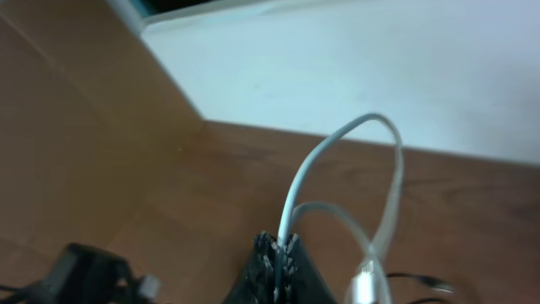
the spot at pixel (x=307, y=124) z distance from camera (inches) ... 31.9
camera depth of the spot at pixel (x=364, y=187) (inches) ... 26.1
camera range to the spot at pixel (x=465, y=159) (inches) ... 23.8
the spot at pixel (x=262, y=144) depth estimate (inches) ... 35.2
